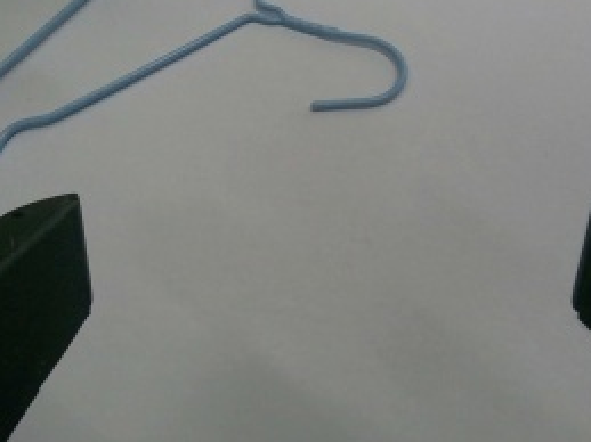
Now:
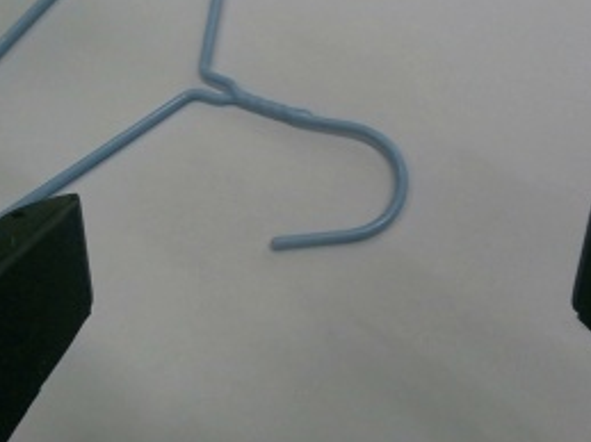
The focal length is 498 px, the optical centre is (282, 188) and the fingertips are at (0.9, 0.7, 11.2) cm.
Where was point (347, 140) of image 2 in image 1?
[363, 48]
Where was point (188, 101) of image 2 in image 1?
[246, 21]
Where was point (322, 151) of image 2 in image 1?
[346, 53]
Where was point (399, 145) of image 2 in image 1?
[401, 51]
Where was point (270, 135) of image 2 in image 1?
[308, 43]
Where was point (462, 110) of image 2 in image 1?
[446, 33]
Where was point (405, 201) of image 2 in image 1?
[406, 83]
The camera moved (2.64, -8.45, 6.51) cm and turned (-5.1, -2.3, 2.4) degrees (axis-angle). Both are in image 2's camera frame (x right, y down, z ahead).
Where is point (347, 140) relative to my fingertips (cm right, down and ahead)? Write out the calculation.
Same point in image 1: (363, 48)
Lens distortion: small
Without the rotation = (363, 48) rotated by (5.1, 2.3, -2.4) degrees = (379, -6)
Disparity in y = -6 - 140 = -146 px
Pixels from centre = -6 - 188 = -194 px
Depth = (focal length * move down - pixels from centre * move ahead) / disparity = (498 * (-8.45) - (-194) * 6.51) / (-146) = (-4208.1 - (-1262.94)) / (-146) = -2945.16 / (-146) = 20.2 cm
Right of the camera = (x - centre x) * depth / focal length = (347 - 282) * 20.2 / 498 = 2.6 cm
Down from the camera = (y - centre y) * depth / focal length = (140 - 188) * 20.2 / 498 = -1.9 cm
Offset = (right, down, depth) - fingertips = (2.6, -1.9, 20.2) - (0.9, 0.7, 11.2) = (1.7, -2.6, 9.0) cm
Between the fingers? no
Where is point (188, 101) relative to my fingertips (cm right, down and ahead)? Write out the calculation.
Same point in image 1: (246, 21)
Lens distortion: small
Without the rotation = (246, 21) rotated by (5.1, 2.3, -2.4) degrees = (257, -28)
Disparity in y = -28 - 101 = -129 px
Pixels from centre = -28 - 188 = -216 px
Depth = (focal length * move down - pixels from centre * move ahead) / disparity = (498 * (-8.45) - (-216) * 6.51) / (-129) = (-4208.1 - (-1406.16)) / (-129) = -2801.94 / (-129) = 21.7 cm
Right of the camera = (x - centre x) * depth / focal length = (188 - 282) * 21.7 / 498 = -4.1 cm
Down from the camera = (y - centre y) * depth / focal length = (101 - 188) * 21.7 / 498 = -3.8 cm
Offset = (right, down, depth) - fingertips = (-4.1, -3.8, 21.7) - (0.9, 0.7, 11.2) = (-5.0, -4.5, 10.5) cm
Between the fingers? no
